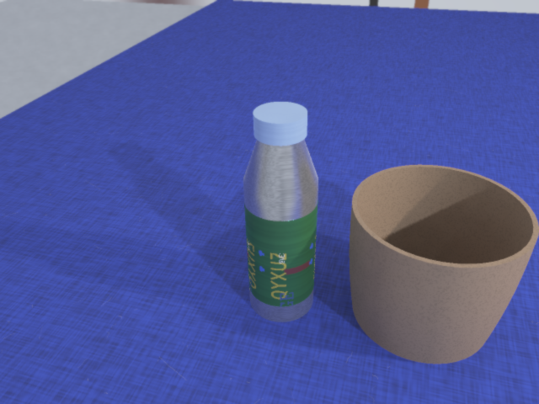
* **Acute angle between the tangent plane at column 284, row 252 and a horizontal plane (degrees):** 90°
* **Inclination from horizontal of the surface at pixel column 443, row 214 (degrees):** 87°
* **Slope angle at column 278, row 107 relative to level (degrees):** 0°
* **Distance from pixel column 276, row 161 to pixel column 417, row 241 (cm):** 15.2 cm
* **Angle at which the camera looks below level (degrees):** 34°
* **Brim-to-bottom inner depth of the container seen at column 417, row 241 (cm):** 8.3 cm
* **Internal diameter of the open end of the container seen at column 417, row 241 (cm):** 9.9 cm
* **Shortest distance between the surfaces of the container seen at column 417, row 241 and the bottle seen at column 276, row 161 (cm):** 2.1 cm
